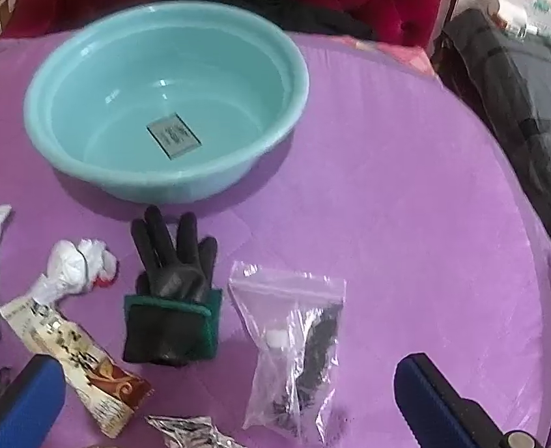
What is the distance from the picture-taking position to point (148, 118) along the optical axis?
43.4 cm

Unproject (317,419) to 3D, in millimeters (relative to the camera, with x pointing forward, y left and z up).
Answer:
(278, -35, -147)

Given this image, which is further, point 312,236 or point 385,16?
point 385,16

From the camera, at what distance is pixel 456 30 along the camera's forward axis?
45.53 inches

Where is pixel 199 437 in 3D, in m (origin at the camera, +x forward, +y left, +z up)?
(0.257, 0.052, -0.154)

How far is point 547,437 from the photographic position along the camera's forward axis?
0.911 feet

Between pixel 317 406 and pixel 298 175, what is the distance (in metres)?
0.226

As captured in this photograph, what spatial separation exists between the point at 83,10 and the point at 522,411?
4.289 ft

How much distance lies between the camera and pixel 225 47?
429 mm

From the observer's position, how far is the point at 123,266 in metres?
0.341

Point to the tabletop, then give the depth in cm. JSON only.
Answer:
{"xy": [404, 245], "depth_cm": 37.2}

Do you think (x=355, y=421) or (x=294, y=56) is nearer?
(x=355, y=421)

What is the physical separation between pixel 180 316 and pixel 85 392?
96 mm

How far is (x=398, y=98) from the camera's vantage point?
48.7 cm

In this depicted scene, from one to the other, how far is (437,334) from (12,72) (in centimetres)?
62.5

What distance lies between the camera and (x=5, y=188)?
1.202ft

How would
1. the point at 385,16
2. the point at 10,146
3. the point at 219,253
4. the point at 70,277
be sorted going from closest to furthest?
the point at 70,277, the point at 219,253, the point at 10,146, the point at 385,16

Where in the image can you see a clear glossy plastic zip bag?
[293,349]

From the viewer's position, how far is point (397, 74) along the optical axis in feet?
1.691
